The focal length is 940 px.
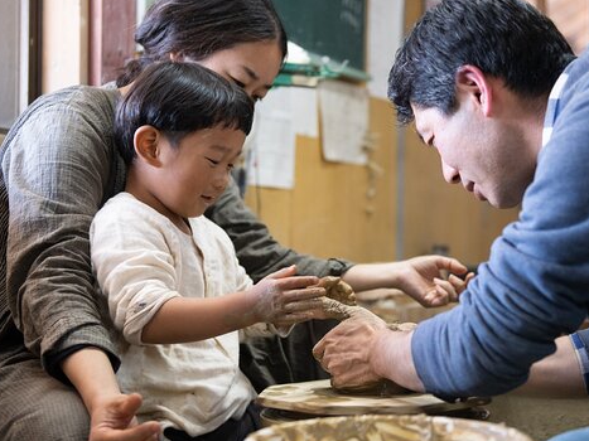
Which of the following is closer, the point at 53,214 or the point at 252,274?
the point at 53,214

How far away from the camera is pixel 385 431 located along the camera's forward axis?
1.36 m

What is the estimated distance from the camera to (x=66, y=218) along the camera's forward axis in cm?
185

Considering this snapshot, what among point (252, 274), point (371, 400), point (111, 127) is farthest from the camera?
point (252, 274)

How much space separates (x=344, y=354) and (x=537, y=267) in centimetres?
55

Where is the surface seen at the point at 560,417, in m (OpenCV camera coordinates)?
(0.73, 0.54, 2.56)

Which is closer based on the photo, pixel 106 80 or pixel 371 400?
pixel 371 400

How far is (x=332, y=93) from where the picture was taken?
4.35 m

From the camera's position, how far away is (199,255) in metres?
2.10

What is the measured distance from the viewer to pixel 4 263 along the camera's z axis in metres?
2.02

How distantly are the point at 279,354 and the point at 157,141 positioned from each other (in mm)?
674

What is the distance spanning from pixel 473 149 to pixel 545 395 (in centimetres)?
59

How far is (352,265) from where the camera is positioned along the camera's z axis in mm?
2597

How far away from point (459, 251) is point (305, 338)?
10.7 feet

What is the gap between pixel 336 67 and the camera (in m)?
3.47

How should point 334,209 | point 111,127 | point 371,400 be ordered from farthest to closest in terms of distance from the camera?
1. point 334,209
2. point 111,127
3. point 371,400

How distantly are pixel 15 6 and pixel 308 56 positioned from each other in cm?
98

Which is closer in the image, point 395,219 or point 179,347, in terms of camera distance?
point 179,347

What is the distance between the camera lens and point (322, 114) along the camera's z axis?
428 centimetres

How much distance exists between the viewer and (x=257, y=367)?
232 cm

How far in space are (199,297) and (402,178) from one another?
3.14 m

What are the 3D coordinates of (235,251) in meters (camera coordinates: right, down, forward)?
(-0.16, 0.08, 2.58)

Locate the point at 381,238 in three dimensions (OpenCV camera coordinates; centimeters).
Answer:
(45, 9, 479)
